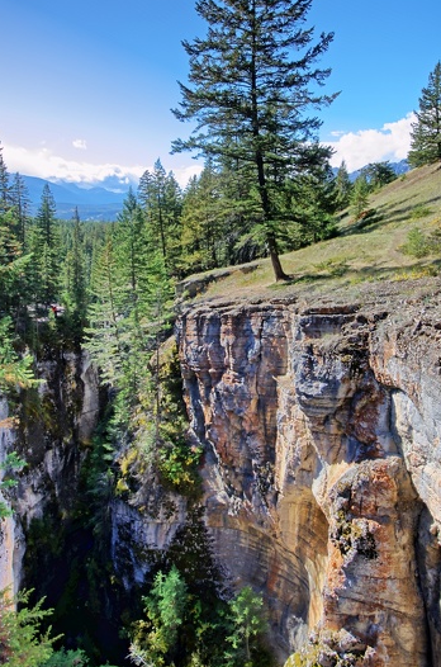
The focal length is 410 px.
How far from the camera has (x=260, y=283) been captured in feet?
62.1

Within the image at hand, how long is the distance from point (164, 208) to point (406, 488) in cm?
3042

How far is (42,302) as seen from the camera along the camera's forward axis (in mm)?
33184

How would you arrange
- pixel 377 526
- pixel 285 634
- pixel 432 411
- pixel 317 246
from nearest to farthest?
1. pixel 432 411
2. pixel 377 526
3. pixel 285 634
4. pixel 317 246

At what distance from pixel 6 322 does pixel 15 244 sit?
1604 centimetres

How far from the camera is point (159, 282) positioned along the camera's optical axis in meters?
22.2

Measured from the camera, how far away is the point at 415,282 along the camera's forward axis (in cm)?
1264

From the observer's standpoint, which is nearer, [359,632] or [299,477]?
[359,632]

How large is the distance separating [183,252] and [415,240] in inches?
868

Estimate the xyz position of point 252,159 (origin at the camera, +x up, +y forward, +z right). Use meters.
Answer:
(7.29, 16.05, 1.34)

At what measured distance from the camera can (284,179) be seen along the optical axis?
16607mm

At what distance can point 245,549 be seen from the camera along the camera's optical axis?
20.5 m

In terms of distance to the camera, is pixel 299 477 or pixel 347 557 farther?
pixel 299 477

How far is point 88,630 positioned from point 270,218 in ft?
79.5

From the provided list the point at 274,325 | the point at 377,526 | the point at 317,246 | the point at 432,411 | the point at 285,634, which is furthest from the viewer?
the point at 317,246

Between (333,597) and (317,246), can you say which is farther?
(317,246)

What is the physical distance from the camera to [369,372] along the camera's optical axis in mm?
11852

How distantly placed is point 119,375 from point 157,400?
11.6ft

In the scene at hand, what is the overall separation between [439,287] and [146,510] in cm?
1805

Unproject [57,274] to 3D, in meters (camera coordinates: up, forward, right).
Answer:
(5.89, 39.15, -15.60)

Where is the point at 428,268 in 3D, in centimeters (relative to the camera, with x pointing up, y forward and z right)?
(224, 1326, 698)

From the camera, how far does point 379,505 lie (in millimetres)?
11584

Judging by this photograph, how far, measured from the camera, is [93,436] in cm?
3365
